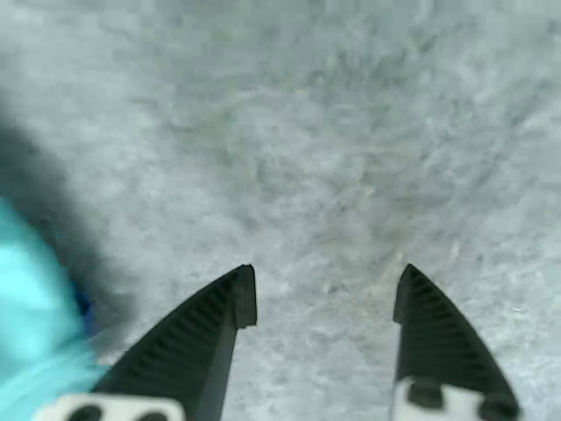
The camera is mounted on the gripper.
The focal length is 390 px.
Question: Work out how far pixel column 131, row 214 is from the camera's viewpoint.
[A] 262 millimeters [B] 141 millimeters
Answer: [B]

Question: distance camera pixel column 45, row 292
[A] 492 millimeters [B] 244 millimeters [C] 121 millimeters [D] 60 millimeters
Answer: [C]

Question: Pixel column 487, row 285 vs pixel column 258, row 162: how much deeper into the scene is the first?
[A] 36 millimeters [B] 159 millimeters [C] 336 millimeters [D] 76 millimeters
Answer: [A]

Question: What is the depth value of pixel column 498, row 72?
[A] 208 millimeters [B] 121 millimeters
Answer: [B]

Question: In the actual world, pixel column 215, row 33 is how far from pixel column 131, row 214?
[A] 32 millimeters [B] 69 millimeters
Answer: [B]

